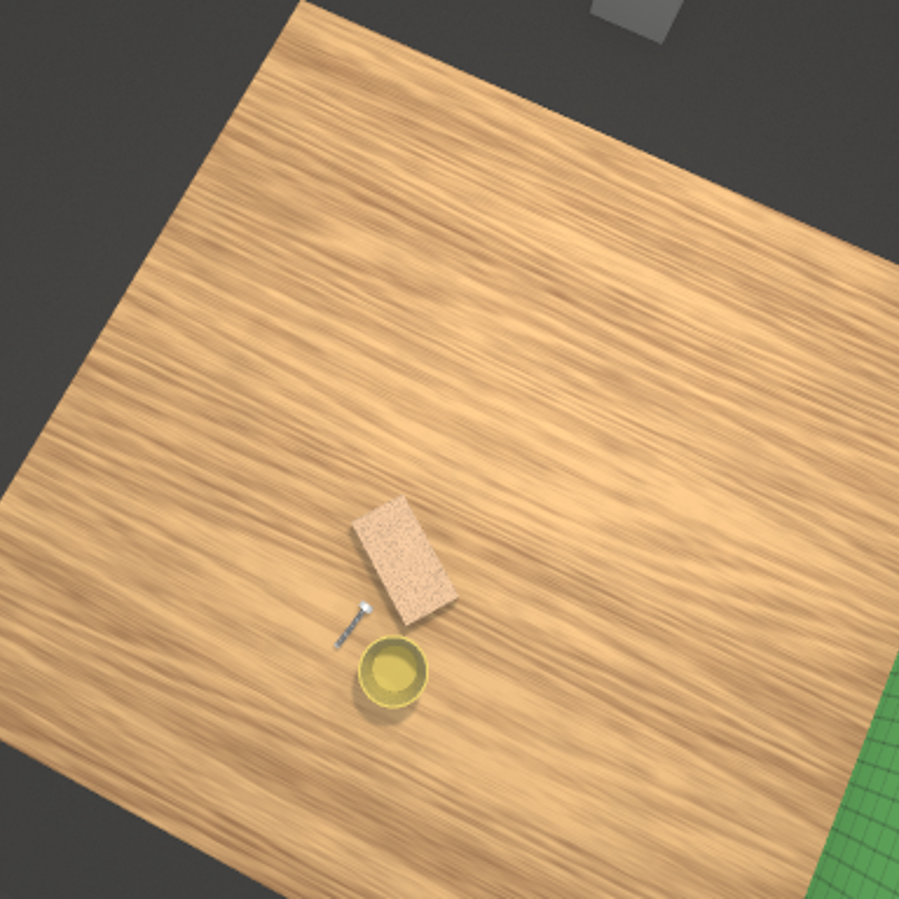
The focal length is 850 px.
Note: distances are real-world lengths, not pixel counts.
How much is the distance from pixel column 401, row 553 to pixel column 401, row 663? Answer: 12 cm
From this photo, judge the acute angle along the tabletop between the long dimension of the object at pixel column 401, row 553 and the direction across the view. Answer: 61 degrees
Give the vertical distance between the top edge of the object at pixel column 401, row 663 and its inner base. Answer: 5 cm
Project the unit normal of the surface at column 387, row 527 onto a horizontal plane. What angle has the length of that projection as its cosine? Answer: 90 degrees
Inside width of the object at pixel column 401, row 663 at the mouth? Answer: 7 cm
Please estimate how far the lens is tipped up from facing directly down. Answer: 11 degrees
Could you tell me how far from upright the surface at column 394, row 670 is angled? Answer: 90 degrees
